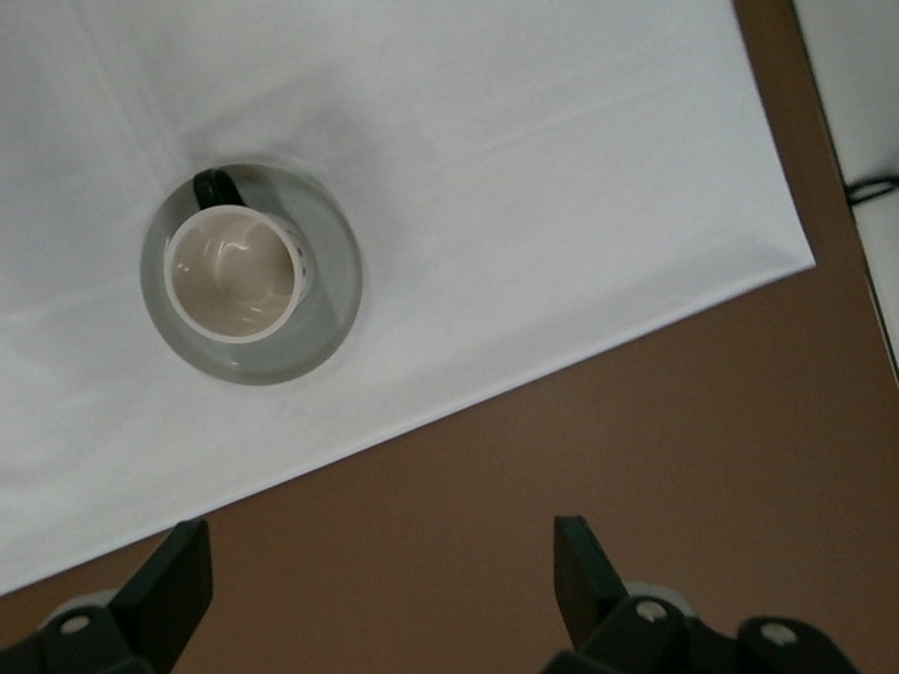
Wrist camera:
Question: Could you work out how far sideways the hand has to go to line up with the black handle, in centimetres? Tell me briefly.
Answer: 13.6cm to the left.

Question: Could you work out how far sideways the hand has to go to line up with the gray plate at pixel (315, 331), in centimetres? Tell me briefly.
Answer: 7.6cm to the left.

Question: Could you work out how far sideways the hand has to go to line up with the cup at pixel (238, 264), in centimetres? Tell me briefly.
Answer: 13.8cm to the left.

Question: vertical offset, wrist-cam image, gripper line to the gray plate
(in centimetres) Tell me briefly.
Answer: Approximately 0.7cm up.

Question: Still short of the cup at pixel (238, 264) after the jaws advance 53cm straight ahead? Yes or no?
Answer: No.

